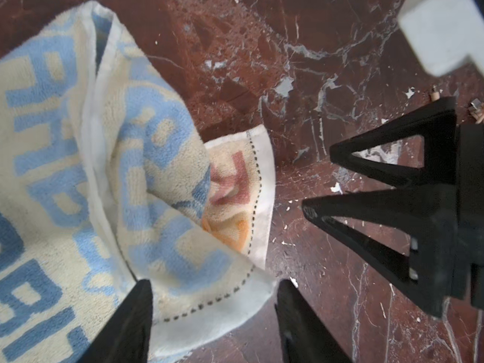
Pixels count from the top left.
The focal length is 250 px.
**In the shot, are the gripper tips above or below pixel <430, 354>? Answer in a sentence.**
The gripper tips appear above pixel <430, 354> in the shot.

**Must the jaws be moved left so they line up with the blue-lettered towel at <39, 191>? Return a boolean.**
true

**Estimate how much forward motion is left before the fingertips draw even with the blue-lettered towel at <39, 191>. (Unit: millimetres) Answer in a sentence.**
The forward distance from the fingertips along the approach axis to the blue-lettered towel at <39, 191> is 57 mm.

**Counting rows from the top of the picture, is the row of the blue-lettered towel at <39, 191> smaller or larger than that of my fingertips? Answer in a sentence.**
The row number is smaller for the blue-lettered towel at <39, 191>.

